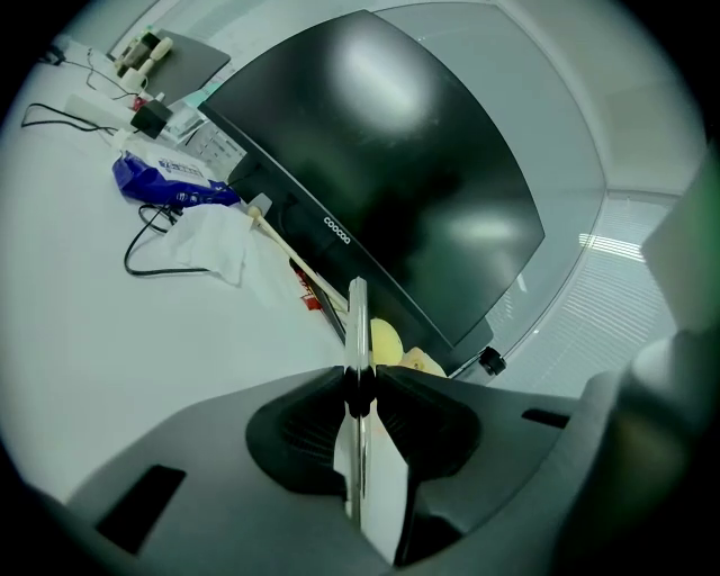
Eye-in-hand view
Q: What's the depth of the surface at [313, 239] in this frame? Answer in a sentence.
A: The surface at [313, 239] lies at roughly 0.312 m from the camera.
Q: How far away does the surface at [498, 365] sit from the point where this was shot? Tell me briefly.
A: The depth of the surface at [498, 365] is 0.309 m.
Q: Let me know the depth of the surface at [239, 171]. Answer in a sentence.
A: The picture puts the surface at [239, 171] at a depth of 0.260 m.
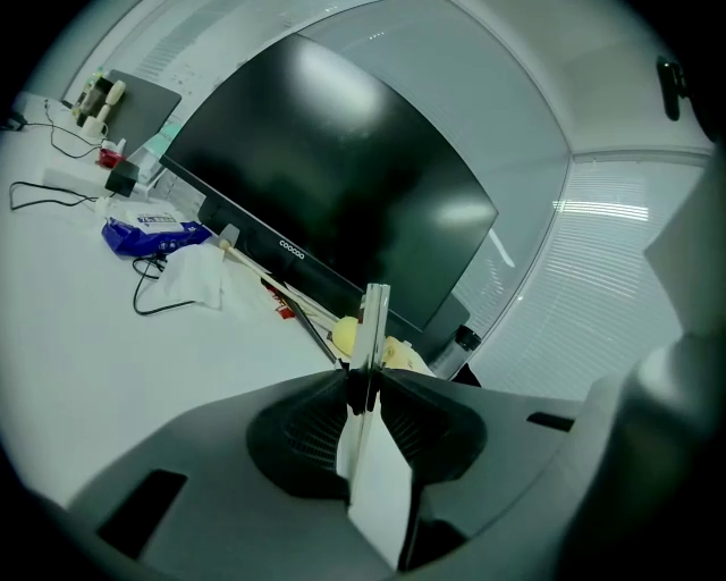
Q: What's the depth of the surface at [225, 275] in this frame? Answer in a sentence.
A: The surface at [225, 275] lies at roughly 0.226 m from the camera.
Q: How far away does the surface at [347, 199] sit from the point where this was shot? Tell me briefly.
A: The depth of the surface at [347, 199] is 0.246 m.
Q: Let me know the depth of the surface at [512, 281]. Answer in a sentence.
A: The picture puts the surface at [512, 281] at a depth of 0.599 m.
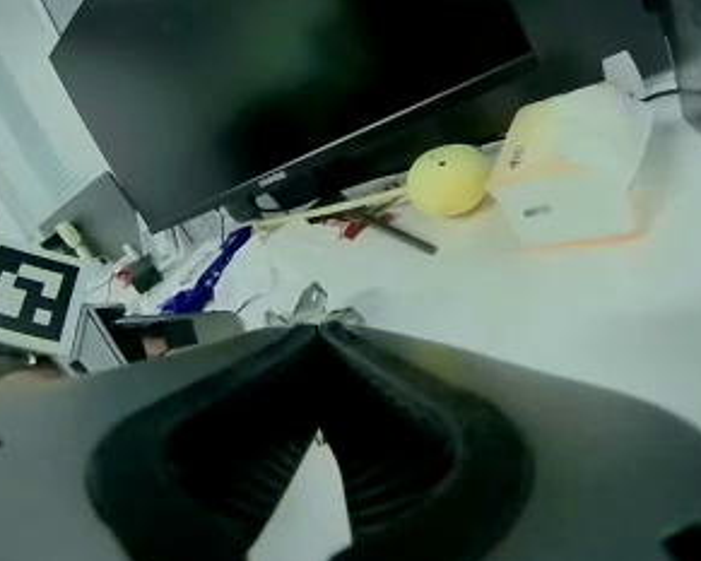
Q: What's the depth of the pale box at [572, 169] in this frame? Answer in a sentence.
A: The pale box at [572, 169] lies at roughly 0.210 m from the camera.
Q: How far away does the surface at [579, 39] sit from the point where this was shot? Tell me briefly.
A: The depth of the surface at [579, 39] is 0.292 m.
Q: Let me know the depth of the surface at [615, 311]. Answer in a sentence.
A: The picture puts the surface at [615, 311] at a depth of 0.207 m.
